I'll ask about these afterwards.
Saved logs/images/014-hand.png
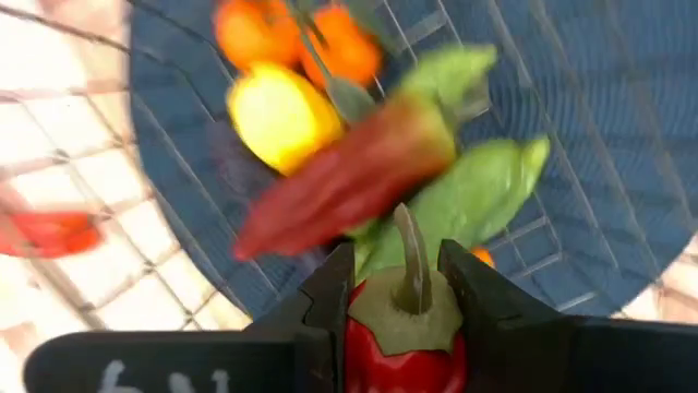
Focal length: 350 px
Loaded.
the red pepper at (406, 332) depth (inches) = 3
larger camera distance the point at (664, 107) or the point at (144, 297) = point at (144, 297)
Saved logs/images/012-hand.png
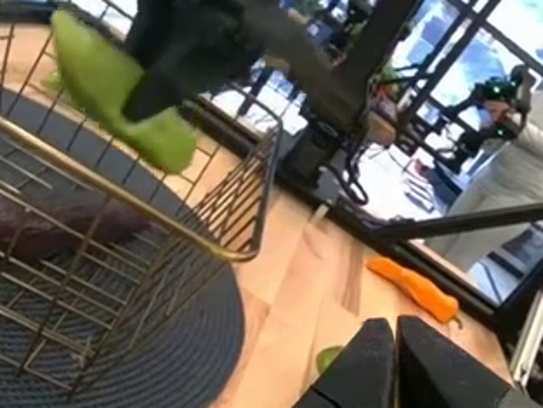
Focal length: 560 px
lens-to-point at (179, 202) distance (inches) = 21
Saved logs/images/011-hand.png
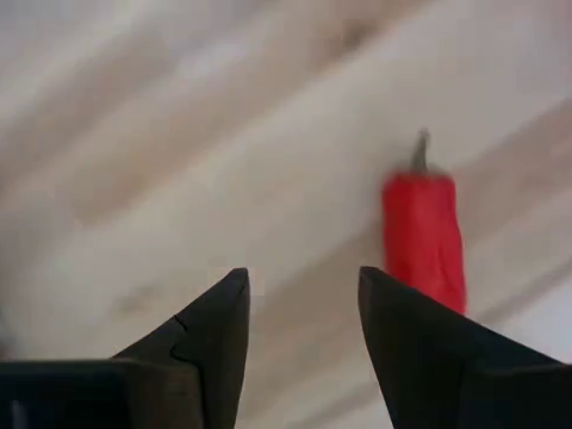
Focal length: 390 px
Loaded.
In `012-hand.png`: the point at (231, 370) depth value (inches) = 15
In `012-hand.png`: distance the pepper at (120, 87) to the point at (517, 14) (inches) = 145
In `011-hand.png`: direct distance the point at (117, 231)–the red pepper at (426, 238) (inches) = 7
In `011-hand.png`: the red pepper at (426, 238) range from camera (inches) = 8
